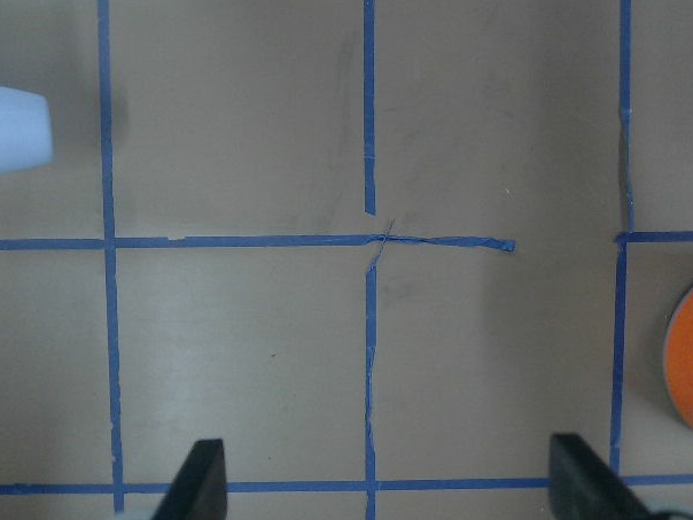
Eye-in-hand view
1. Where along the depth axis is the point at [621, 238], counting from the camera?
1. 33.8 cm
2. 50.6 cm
2
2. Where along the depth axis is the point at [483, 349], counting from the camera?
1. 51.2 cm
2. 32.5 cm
1
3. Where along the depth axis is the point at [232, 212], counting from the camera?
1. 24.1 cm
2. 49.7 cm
2
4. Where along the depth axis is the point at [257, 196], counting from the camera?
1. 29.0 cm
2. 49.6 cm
2
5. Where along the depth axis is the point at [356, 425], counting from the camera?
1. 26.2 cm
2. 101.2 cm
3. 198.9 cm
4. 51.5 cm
4
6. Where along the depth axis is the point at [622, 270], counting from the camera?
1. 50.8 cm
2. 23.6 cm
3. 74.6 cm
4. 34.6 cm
1
